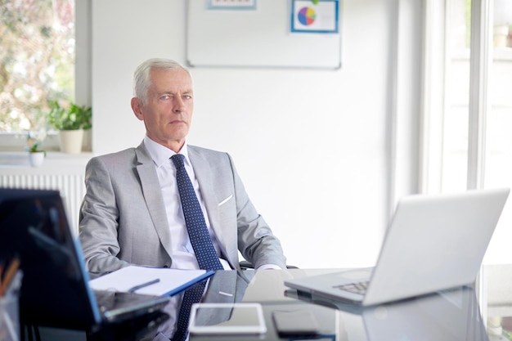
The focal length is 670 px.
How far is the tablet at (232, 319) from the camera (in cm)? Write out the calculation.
Edges: (189, 320), (265, 319)
Physical span across the line of sight ≈ 15.4 cm
Apparent span = √((265 - 189)² + (320 - 319)²) = 76 px
Distance = focal length · physical span / apparent span = 670 · 15.4 / 76 = 135.8 cm
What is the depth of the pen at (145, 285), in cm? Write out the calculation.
Edges: (128, 291), (159, 278)
Physical span across the line of sight ≈ 8.1 cm
Apparent span = √((159 - 128)² + (291 - 278)²) = 34 px
Distance = focal length · physical span / apparent span = 670 · 8.1 / 34 = 159.6 cm
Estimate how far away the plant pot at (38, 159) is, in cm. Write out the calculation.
Edges: (29, 157), (45, 157)
Physical span across the line of sight ≈ 9.5 cm
Apparent span = 45 - 29 = 16 px
Distance = focal length · physical span / apparent span = 670 · 9.5 / 16 = 397.8 cm
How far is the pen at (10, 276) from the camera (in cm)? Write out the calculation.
Edges: (19, 259), (0, 296)
Physical span across the line of sight ≈ 7.0 cm
Apparent span = √((19 - 0)² + (296 - 259)²) = 42 px
Distance = focal length · physical span / apparent span = 670 · 7.0 / 42 = 111.7 cm
